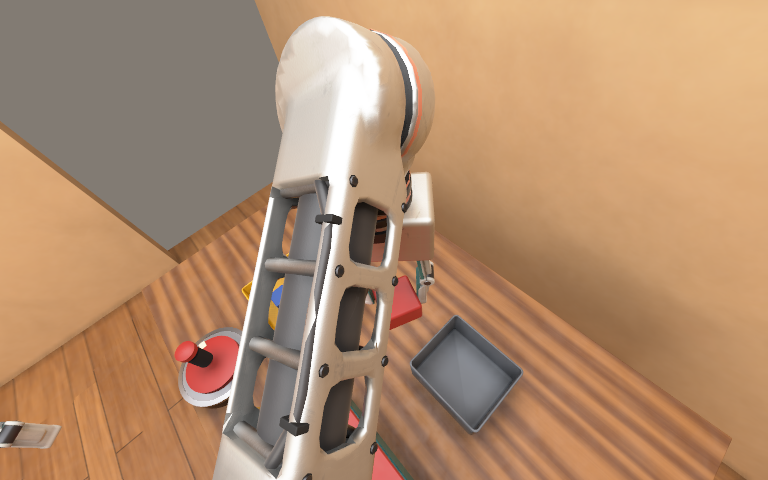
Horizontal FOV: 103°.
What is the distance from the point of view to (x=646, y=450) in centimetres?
59.9

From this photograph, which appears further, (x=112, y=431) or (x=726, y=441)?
(x=112, y=431)

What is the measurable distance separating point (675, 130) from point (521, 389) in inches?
25.44

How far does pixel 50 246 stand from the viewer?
1.542 metres

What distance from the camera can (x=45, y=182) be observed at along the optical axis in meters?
1.398

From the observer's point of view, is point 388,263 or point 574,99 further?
point 574,99

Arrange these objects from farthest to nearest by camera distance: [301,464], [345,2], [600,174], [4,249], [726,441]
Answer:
1. [4,249]
2. [345,2]
3. [600,174]
4. [726,441]
5. [301,464]

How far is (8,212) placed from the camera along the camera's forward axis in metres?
1.369

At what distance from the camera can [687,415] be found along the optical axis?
62.2 centimetres

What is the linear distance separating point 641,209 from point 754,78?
34.5cm

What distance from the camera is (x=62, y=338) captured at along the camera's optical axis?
1828 millimetres

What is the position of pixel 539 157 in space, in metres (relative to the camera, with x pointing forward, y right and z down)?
(0.935, 0.475, -0.252)

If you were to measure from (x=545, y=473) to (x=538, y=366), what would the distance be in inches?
7.94

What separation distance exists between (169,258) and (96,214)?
1.612 ft

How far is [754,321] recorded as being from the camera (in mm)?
769

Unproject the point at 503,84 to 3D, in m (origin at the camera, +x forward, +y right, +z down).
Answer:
(0.873, 0.341, -0.443)

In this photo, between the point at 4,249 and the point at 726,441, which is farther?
the point at 4,249

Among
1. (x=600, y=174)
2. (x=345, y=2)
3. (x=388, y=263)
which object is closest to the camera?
(x=388, y=263)

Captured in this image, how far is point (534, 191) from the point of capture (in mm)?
1032

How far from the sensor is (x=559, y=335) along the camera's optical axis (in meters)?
0.741

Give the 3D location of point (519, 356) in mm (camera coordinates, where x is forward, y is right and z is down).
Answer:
(726, 321, 276)

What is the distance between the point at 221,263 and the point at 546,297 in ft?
4.303

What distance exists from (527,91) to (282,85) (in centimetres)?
85.2
